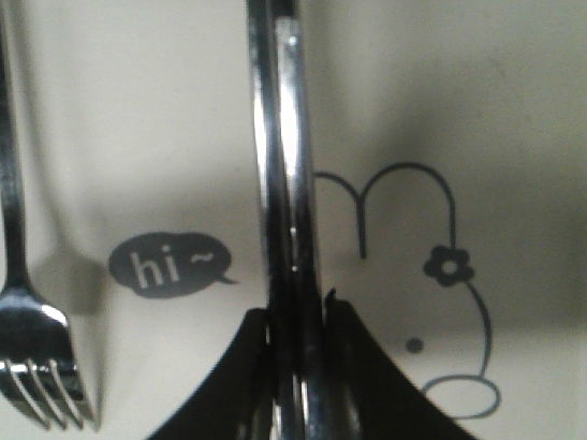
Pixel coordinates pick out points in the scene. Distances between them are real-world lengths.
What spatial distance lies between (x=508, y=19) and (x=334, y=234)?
6.3 cm

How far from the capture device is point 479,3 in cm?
11.6

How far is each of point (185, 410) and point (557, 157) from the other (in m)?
0.10

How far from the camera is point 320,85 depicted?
12.3cm

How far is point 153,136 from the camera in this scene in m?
0.13

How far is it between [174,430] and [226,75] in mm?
80

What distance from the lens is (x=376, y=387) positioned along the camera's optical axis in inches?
3.19

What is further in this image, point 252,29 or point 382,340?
point 382,340

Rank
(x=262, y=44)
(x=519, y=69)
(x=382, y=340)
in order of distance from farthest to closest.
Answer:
(x=382, y=340), (x=519, y=69), (x=262, y=44)

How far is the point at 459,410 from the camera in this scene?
144 millimetres

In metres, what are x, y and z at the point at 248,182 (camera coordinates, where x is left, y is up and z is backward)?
(0.011, 0.009, -0.130)

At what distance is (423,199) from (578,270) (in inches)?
1.64

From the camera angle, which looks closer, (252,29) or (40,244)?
(252,29)

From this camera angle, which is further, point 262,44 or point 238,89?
point 238,89

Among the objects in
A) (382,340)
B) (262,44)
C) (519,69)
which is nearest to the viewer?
(262,44)

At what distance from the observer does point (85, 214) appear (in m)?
0.13

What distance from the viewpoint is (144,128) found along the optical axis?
0.418 ft

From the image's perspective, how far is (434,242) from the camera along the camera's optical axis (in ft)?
0.43

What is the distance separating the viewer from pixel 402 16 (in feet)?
0.39

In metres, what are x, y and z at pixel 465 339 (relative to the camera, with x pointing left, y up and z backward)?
(-0.044, -0.031, -0.138)

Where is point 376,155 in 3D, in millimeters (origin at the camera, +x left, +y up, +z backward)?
(-20, 16, -127)

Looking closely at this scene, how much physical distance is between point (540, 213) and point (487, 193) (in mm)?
13

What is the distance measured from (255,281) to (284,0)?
0.07 meters
